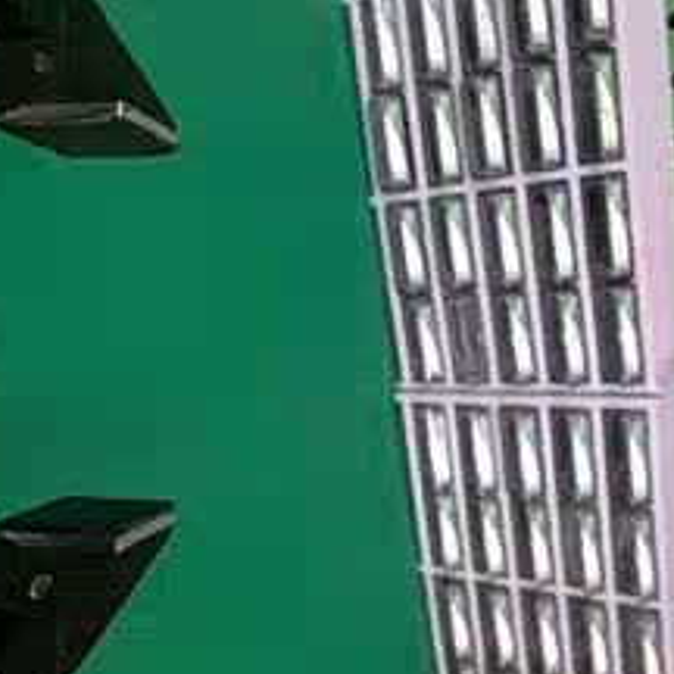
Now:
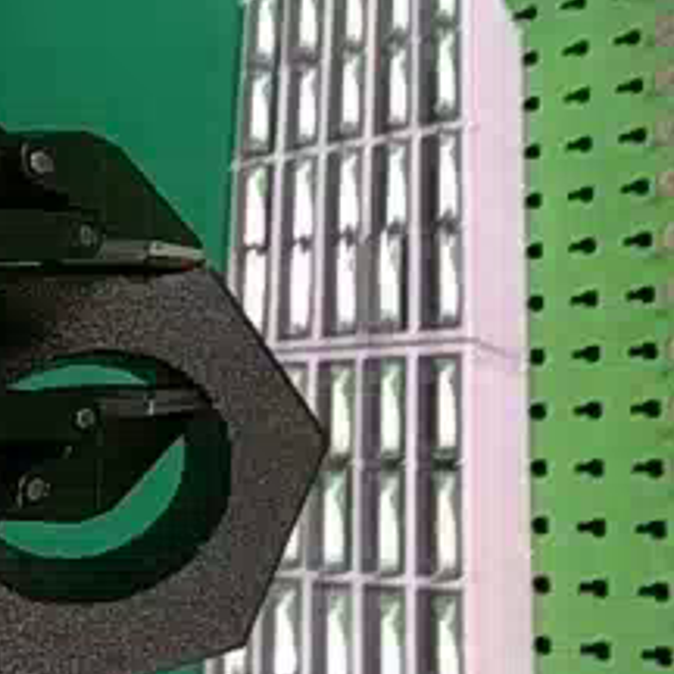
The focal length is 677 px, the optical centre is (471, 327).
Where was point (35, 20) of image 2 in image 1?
out of view
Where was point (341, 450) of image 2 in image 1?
[489, 57]
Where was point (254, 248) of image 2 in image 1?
out of view
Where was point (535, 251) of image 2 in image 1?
out of view
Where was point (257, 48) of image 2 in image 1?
out of view
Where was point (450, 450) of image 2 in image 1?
[603, 31]
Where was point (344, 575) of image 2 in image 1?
[507, 179]
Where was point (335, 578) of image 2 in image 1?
[498, 184]
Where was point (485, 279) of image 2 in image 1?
out of view
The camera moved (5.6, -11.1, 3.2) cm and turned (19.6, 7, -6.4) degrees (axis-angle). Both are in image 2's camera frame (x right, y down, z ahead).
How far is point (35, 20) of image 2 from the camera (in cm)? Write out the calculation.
Match in image 1: out of view, so can't triangulate
Depth by eye ≈ 41.5 cm
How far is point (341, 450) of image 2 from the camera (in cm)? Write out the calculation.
Match in image 1: (489, 57)
Lens distortion: small
Corrected for the turn = (489, 57) rotated by (-19.6, -7, 6.4) degrees = (423, 300)
Disparity in y = 300 - 450 = -150 px
Pixels from centre = 300 - 327 = -27 px
Depth = (focal length * move down - pixels from centre * move ahead) / disparity = (677 * (-11.1) - (-27) * 3.2) / (-150) = (-7514.7 - (-86.4)) / (-150) = -7428.3 / (-150) = 49.5 cm
